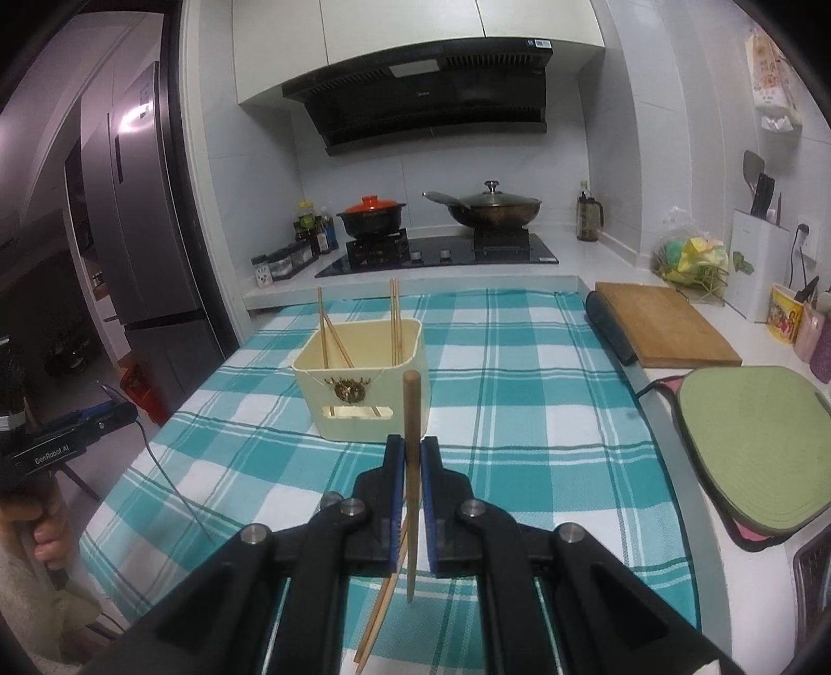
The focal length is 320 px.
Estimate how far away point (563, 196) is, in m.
1.075
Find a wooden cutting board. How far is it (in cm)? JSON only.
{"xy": [665, 329], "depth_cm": 40.5}
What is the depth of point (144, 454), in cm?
43.4
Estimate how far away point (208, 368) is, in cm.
112.0
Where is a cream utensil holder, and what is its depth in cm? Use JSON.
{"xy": [342, 394], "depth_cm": 37.9}
